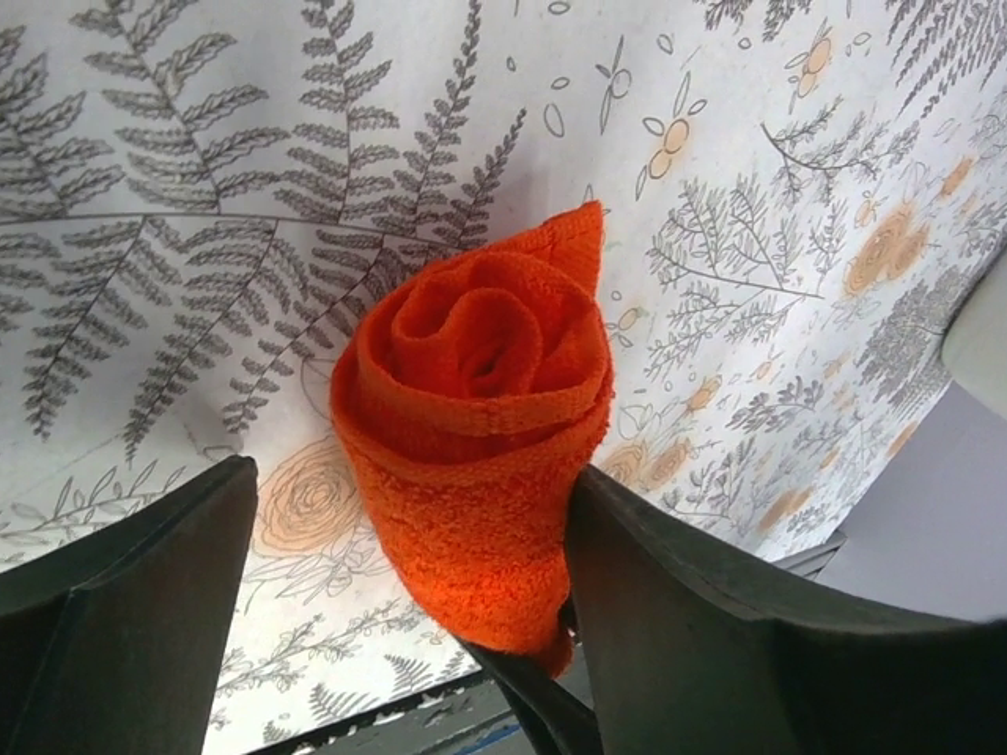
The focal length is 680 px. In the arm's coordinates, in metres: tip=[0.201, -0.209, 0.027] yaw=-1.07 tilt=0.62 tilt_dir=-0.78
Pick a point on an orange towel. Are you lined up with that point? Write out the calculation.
Orange towel: pixel (471, 384)
Going straight down, the gripper lands at: (404, 473)
Error right in the image ≈ 0.010 m
Error up in the image ≈ 0.027 m
Image right, in the arm's axes = (cos(yaw), sin(yaw)) = (cos(-1.07), sin(-1.07)) = (0.480, -0.877)
Image up, in the arm's axes = (-sin(yaw), cos(yaw)) = (0.877, 0.480)
Move = error right * image right + error up * image up = 0.010 * (0.480, -0.877) + 0.027 * (0.877, 0.480) = (0.028, 0.004) m
New position = tip + move = (0.201, -0.209) + (0.028, 0.004) = (0.229, -0.205) m
Distance to move = sqrt(0.028^2 + 0.004^2) = 0.028 m
Lined up (within 0.02 m)? 0.028 >= 0.02, so no
